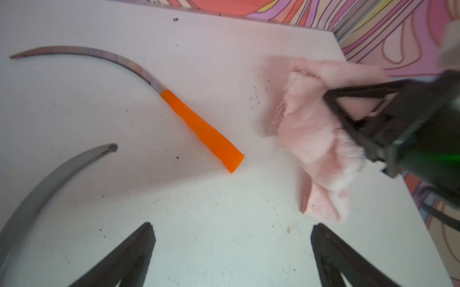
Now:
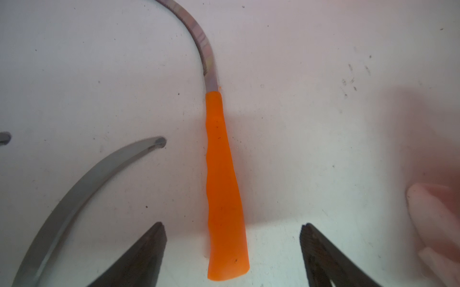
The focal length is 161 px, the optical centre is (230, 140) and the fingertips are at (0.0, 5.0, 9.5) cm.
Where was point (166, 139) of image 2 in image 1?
[118, 145]
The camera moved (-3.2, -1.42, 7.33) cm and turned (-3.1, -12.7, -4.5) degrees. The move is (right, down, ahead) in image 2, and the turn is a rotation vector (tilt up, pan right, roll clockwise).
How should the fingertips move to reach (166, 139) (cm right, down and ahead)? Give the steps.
Match in image 1: (118, 145)
Lens distortion: small
Without the rotation = (118, 145) rotated by (3.1, 12.7, 4.5) degrees = (165, 130)
Disparity in y = 130 − 139 = -9 px, too small to triangulate
Depth by eye ≈ 14.9 cm
Right of the camera = (x − centre x) × depth / focal length = (166 − 230) × 14.9 / 161 = -5.9 cm
Down from the camera = (y − centre y) × depth / focal length = (139 − 140) × 14.9 / 161 = -0.1 cm
Offset = (right, down, depth) − fingertips = (-5.9, -0.1, 14.9) − (0.0, 5.0, 9.5) = (-5.9, -5.1, 5.4) cm
Would the fingertips close on that exact spot? no
